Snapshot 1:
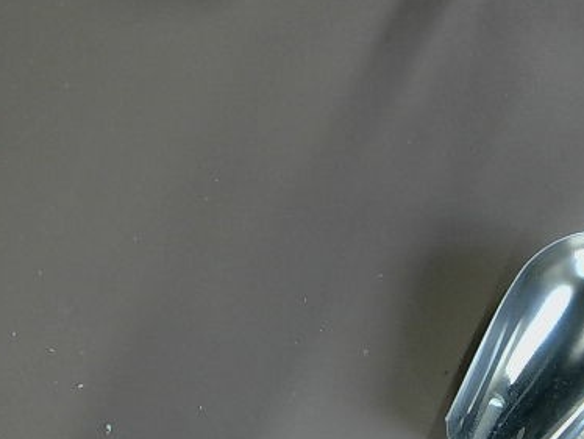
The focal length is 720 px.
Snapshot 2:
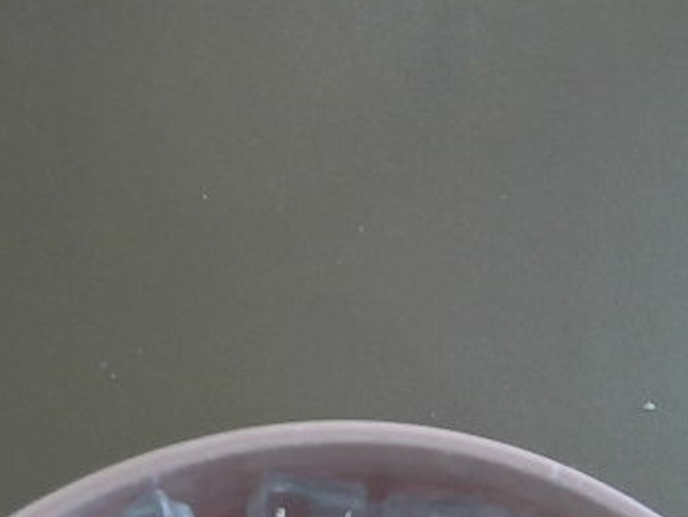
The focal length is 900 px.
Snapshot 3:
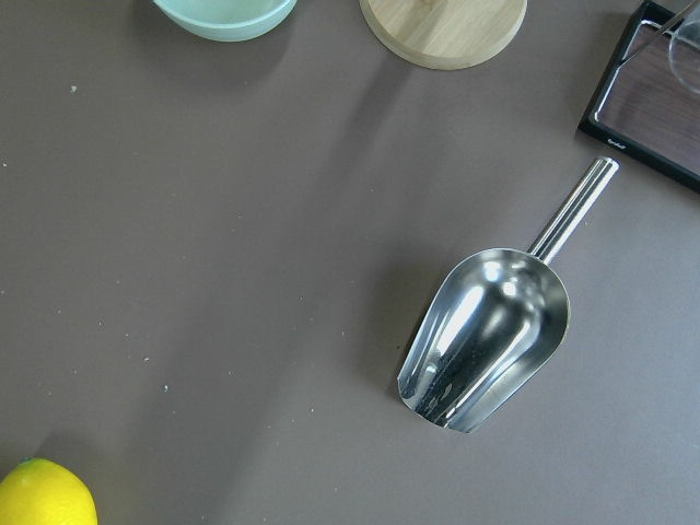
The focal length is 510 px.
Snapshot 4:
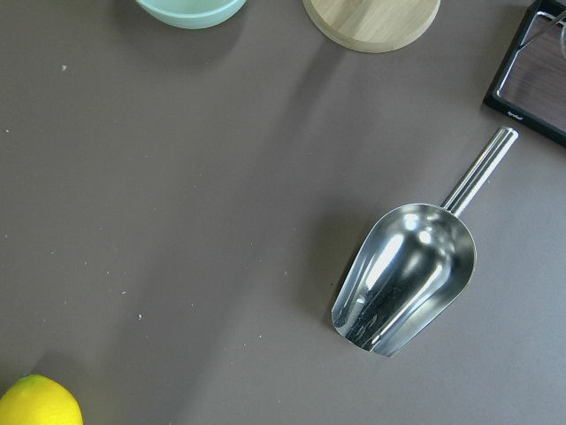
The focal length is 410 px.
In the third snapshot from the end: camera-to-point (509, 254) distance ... 10.4 in
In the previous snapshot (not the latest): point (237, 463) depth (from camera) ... 15.2 in
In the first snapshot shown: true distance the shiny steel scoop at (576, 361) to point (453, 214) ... 4.1 in
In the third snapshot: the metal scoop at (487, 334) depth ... 15.5 in
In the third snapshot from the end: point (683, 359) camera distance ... 10.5 in
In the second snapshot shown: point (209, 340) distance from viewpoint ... 9.6 in
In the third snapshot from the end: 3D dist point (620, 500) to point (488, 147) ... 5.4 in
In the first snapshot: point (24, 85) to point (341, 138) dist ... 7.1 in
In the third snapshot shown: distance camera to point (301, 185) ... 16.5 in
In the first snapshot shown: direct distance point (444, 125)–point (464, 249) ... 2.8 in
